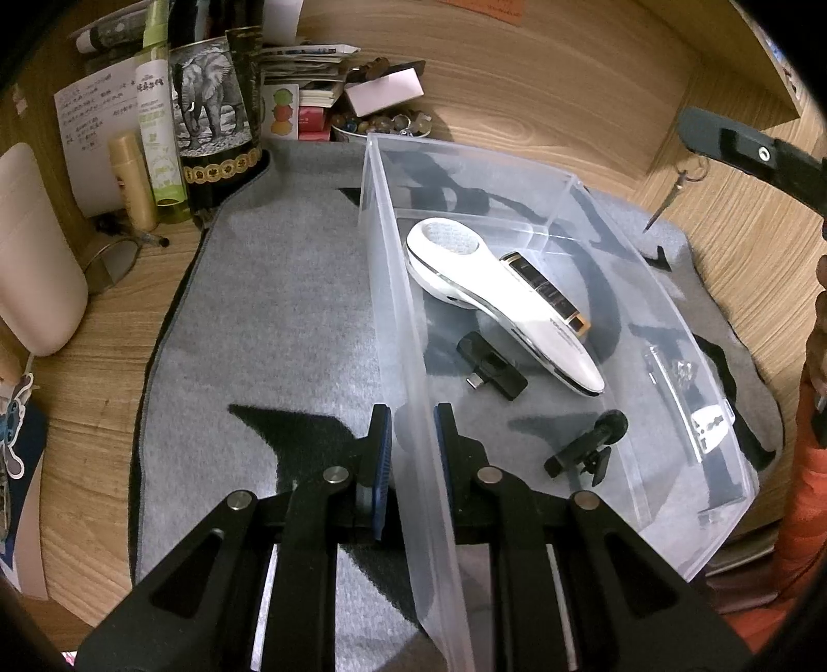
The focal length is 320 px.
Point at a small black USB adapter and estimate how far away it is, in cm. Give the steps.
Location: (491, 366)
Edge pixels: (458, 342), (517, 397)
Size in the image = √((517 - 458)² + (397 - 342)²) = 81 px
True size ≈ 4.4 cm
Depth = focal length × true size / size in the image = 320 × 4.4 / 81 = 17.4 cm
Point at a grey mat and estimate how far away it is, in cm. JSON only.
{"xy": [269, 321], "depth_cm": 16.7}
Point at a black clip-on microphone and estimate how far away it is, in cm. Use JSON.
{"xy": [590, 447], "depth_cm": 13.9}
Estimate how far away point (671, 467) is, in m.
0.153
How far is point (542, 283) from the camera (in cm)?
21.3
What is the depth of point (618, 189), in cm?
43.4
